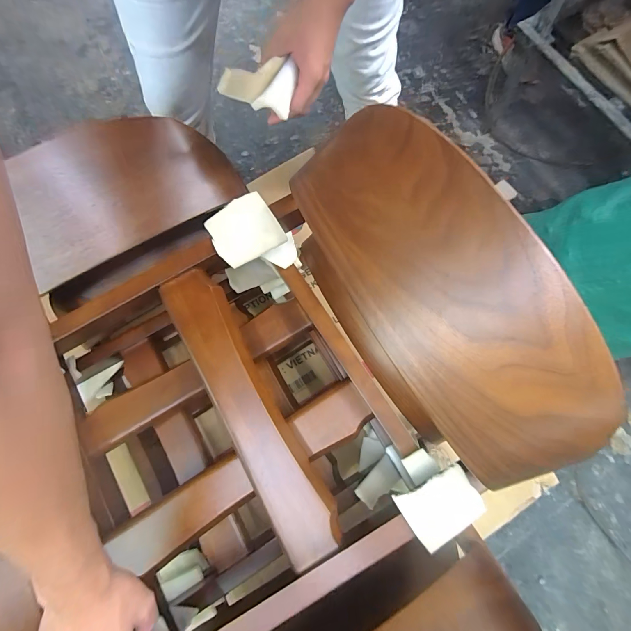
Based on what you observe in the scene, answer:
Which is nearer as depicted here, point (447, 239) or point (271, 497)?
point (447, 239)

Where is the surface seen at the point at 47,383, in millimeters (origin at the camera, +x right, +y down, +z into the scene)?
(-196, 50, 238)

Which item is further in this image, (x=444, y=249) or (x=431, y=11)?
(x=431, y=11)

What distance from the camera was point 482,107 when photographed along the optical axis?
1.172 meters

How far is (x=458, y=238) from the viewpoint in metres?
0.285

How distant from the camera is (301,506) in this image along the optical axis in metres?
0.440

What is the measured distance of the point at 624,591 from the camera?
792 millimetres

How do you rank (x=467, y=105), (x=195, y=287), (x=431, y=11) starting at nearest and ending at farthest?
(x=195, y=287) → (x=467, y=105) → (x=431, y=11)

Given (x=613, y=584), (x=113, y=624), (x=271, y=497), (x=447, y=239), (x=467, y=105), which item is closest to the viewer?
(x=447, y=239)

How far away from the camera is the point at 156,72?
1.807 ft

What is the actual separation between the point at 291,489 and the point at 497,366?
0.316 meters

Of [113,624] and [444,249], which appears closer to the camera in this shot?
[444,249]

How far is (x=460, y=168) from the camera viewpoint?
11.36 inches

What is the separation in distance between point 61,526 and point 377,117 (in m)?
0.472

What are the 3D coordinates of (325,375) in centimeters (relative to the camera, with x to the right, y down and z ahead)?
(2.6, 15.8, 85.5)

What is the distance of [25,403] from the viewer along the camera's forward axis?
22.5cm

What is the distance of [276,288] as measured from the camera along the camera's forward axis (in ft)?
2.514

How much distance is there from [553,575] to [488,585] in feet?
2.278

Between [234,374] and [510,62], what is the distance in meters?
1.263

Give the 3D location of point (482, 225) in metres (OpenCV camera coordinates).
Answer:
(0.142, -0.076, 0.277)

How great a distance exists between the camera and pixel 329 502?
444 mm

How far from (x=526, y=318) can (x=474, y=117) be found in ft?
4.057

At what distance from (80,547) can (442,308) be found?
15.35 inches
